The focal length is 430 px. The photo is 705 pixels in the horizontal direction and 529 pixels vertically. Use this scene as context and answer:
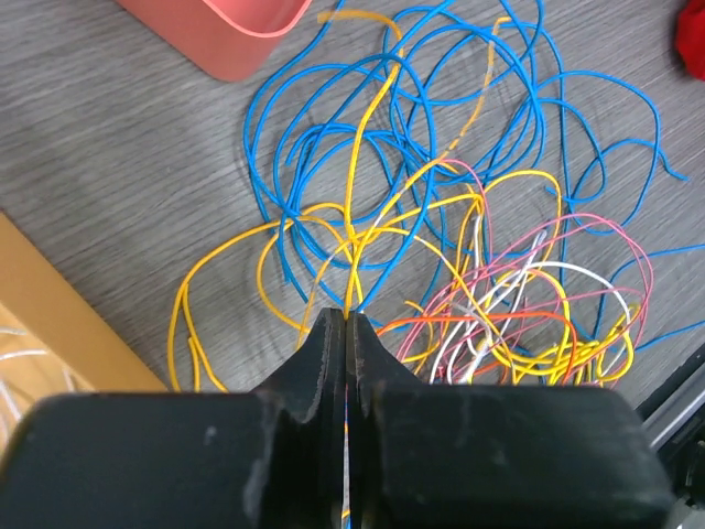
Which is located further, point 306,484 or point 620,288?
point 620,288

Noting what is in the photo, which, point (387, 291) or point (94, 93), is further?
point (387, 291)

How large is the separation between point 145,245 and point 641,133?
0.315 m

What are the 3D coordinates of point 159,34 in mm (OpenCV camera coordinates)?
(-75, -90, 165)

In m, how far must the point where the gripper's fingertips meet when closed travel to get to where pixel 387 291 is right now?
0.076

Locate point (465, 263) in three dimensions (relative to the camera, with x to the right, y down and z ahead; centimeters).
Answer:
(6.1, -0.2, 23.7)

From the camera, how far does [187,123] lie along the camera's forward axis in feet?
0.570

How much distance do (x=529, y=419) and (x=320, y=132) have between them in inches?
7.01

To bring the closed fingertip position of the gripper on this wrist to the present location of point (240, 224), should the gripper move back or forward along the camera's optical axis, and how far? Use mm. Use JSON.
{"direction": "forward", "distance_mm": 38}

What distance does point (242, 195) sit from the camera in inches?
7.34

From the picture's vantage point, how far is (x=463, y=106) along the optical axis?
228 millimetres

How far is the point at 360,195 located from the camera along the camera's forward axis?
20.9 centimetres

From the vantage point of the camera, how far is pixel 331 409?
7.0cm

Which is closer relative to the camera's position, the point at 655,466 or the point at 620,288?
the point at 655,466

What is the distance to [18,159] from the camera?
0.152 m

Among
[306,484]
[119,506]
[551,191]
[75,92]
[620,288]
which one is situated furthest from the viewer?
[620,288]

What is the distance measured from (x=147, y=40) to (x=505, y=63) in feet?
0.589

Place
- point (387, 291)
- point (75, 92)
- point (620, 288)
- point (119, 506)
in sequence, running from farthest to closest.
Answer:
point (620, 288)
point (387, 291)
point (75, 92)
point (119, 506)

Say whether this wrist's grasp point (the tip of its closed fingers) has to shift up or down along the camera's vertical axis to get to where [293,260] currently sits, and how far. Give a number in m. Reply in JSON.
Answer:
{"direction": "up", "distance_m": 0.021}

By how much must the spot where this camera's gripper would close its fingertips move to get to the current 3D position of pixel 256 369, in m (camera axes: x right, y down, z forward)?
(-0.041, 0.029, 0.049)

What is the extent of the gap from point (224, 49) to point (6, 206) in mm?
96

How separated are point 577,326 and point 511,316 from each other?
66 mm

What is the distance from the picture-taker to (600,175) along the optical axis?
28.0 cm

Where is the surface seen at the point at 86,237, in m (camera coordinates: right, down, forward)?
(-0.102, -0.011, 0.164)

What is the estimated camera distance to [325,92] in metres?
0.196

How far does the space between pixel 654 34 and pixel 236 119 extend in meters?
0.286

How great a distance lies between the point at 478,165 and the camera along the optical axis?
237mm
